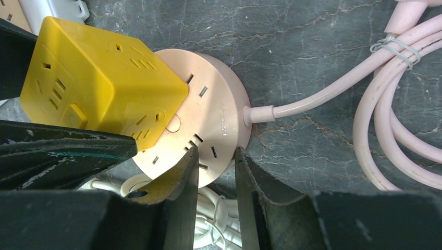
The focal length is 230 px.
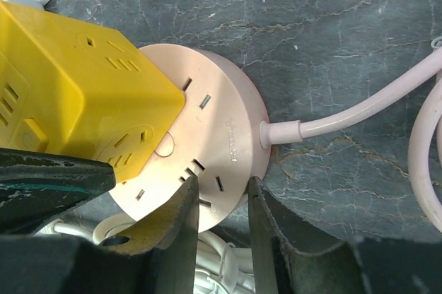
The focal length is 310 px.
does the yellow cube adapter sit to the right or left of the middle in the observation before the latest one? left
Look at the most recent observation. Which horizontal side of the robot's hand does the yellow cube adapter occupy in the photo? left
